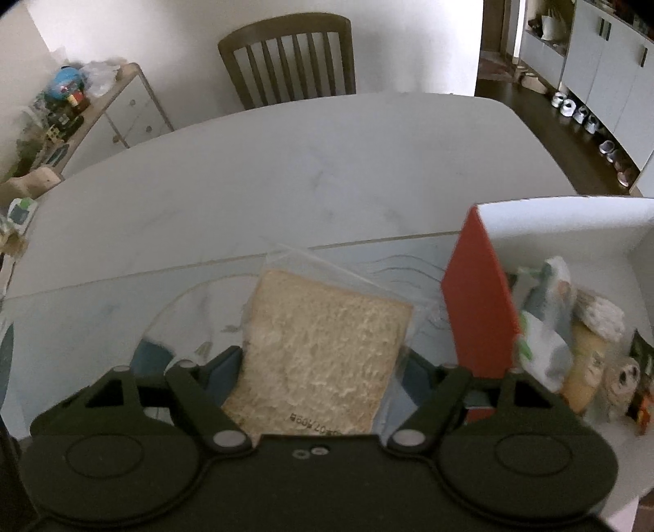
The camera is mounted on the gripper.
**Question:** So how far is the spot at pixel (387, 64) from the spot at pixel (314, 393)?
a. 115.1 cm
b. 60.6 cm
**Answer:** a

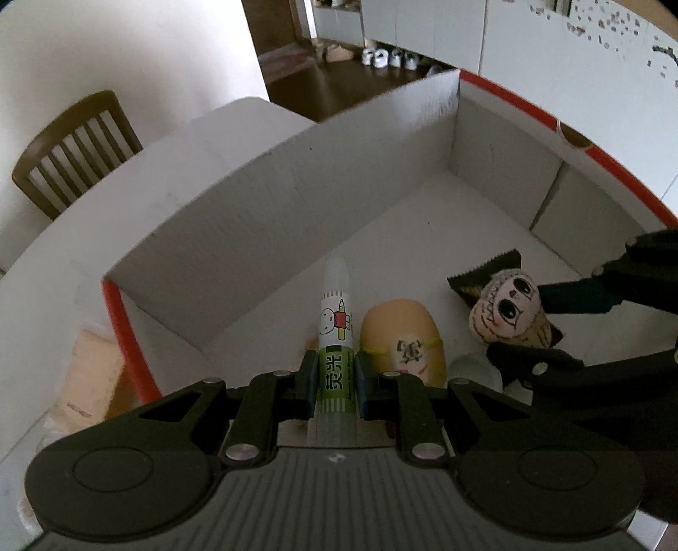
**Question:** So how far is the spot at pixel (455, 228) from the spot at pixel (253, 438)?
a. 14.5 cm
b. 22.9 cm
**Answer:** b

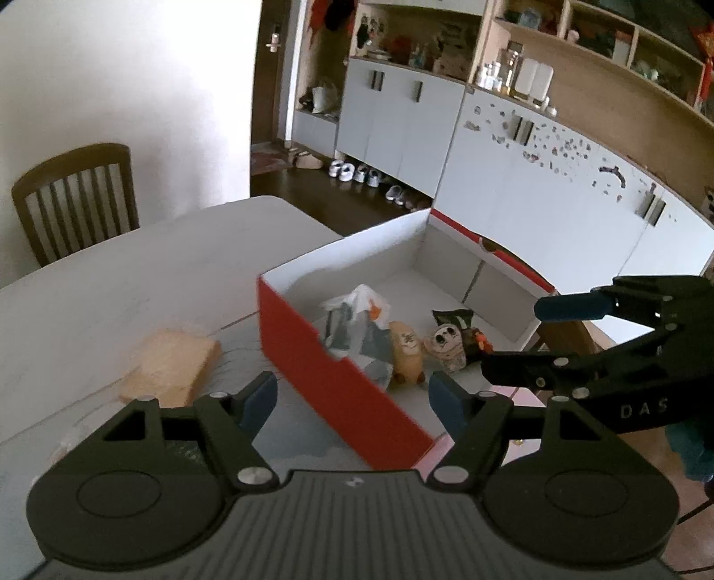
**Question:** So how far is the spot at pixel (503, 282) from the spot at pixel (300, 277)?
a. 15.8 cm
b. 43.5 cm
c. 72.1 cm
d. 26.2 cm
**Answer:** d

